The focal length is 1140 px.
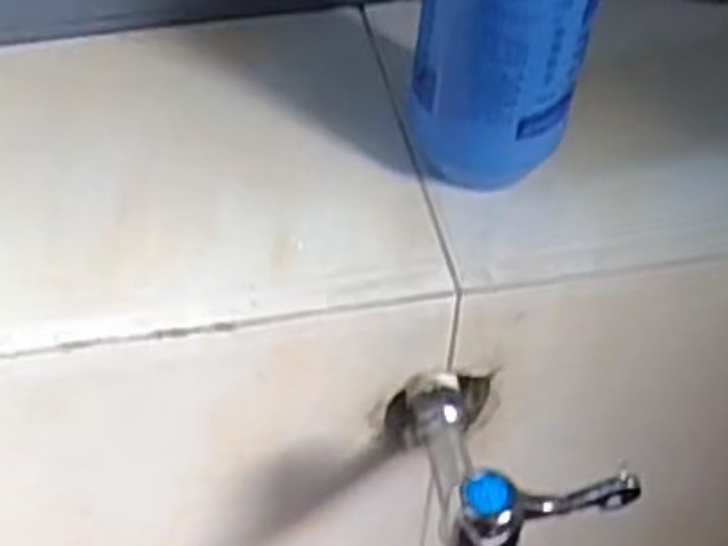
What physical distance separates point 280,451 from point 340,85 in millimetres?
160

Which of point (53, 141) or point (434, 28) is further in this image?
point (53, 141)

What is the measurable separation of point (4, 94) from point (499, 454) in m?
0.272

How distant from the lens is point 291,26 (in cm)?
52.5

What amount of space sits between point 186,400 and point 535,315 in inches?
5.64

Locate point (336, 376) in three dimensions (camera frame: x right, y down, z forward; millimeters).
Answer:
(-11, 42, 458)

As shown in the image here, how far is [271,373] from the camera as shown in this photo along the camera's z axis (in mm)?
445

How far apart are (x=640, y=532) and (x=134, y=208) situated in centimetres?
33.4

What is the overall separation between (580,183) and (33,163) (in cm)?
22.3

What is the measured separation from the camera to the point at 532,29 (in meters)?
0.391

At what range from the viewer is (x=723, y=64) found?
528mm

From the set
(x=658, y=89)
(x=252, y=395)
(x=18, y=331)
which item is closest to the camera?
(x=18, y=331)

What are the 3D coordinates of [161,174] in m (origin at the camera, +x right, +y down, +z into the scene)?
(-0.082, -0.040, 0.457)

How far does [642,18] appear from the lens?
0.536 m

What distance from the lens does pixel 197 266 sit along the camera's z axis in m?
0.435

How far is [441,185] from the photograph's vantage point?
1.531ft

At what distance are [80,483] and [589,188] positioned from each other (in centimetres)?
24.9

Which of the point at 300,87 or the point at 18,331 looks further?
the point at 300,87

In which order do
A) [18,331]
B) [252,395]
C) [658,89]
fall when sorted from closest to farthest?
[18,331]
[252,395]
[658,89]

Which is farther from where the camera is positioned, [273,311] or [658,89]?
[658,89]

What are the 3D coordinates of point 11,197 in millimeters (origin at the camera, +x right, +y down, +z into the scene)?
(-140, -30, 446)

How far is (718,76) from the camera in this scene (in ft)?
1.724

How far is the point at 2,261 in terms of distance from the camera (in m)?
0.429
